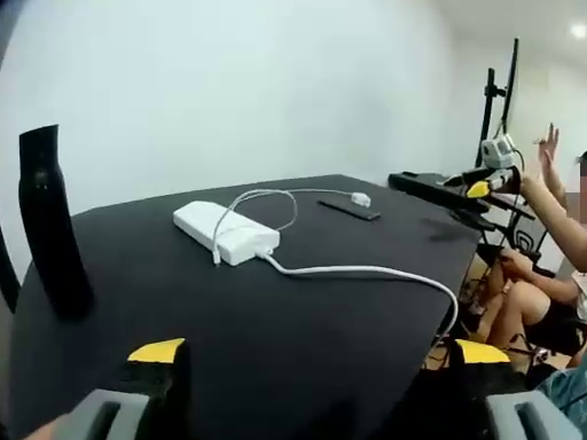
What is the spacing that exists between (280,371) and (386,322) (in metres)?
0.137

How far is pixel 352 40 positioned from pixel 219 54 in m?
0.657

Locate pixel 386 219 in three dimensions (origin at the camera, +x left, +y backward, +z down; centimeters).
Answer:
(-24.2, -59.8, -0.4)

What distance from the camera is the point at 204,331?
0.704 ft

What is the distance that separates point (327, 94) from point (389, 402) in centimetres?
102.1

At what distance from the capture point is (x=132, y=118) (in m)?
0.489

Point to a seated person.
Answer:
[562,289]

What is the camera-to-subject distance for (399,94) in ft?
4.114

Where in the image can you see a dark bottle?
(51, 219)

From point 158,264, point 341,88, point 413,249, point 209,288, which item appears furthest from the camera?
point 341,88

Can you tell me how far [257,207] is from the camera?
0.587 meters

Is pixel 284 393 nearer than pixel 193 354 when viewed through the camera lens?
Yes

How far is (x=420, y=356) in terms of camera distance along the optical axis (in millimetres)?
193

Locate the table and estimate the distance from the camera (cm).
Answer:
[174, 306], 24.2 cm

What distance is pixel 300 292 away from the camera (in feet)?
0.958

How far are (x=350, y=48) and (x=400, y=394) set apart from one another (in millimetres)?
1201

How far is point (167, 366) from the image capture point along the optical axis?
0.076m

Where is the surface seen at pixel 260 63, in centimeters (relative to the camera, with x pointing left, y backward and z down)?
(11.8, -67.7, -51.6)

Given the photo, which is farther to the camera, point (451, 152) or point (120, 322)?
point (451, 152)

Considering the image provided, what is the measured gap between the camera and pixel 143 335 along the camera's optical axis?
193mm
